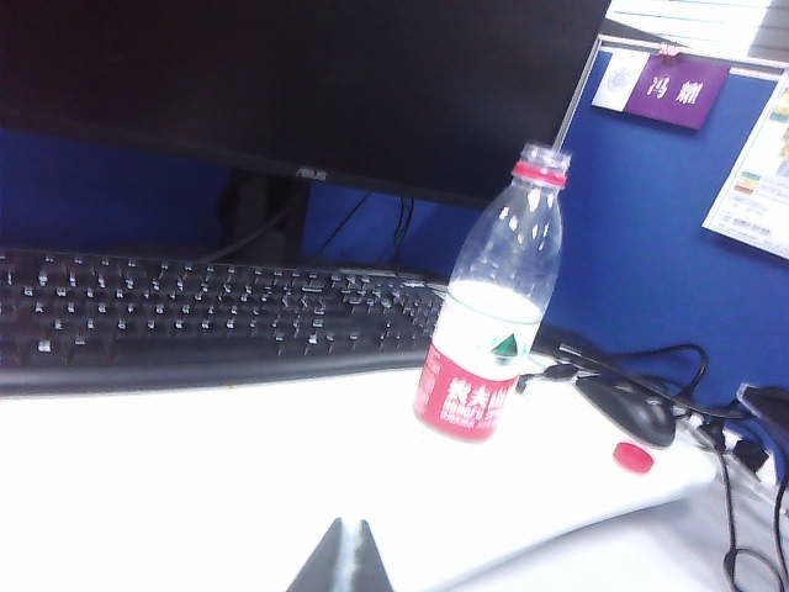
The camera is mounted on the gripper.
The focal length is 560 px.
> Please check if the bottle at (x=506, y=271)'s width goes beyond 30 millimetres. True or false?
true
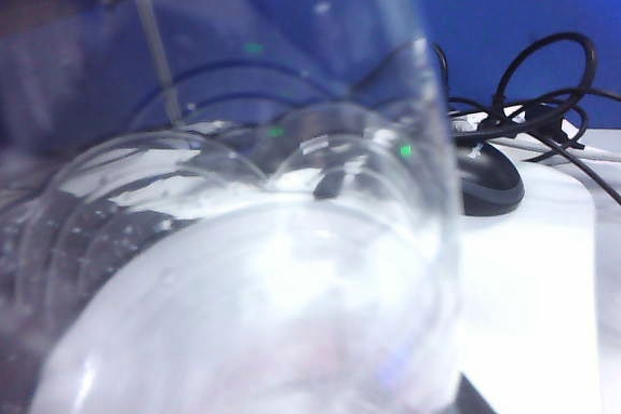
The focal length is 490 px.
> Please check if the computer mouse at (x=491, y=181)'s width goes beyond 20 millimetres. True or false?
true
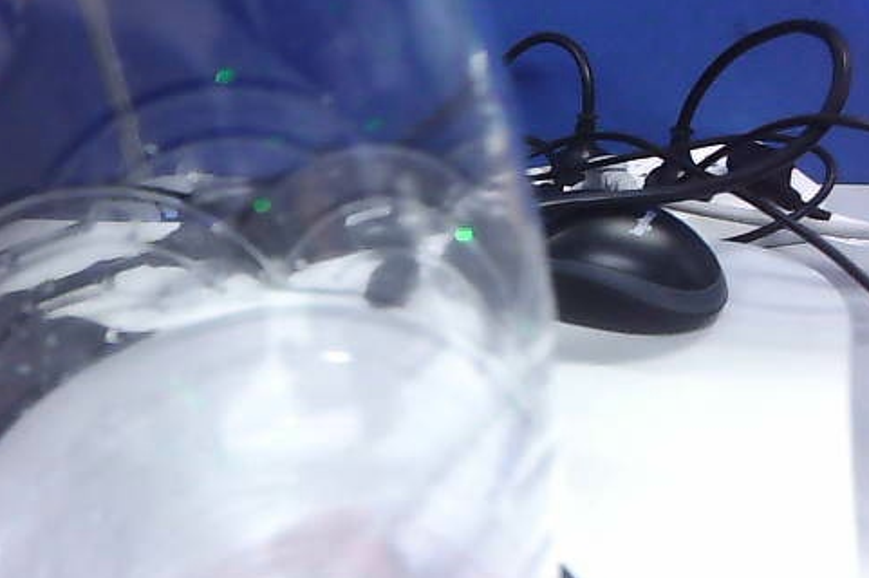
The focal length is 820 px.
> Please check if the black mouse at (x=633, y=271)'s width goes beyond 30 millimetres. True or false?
true
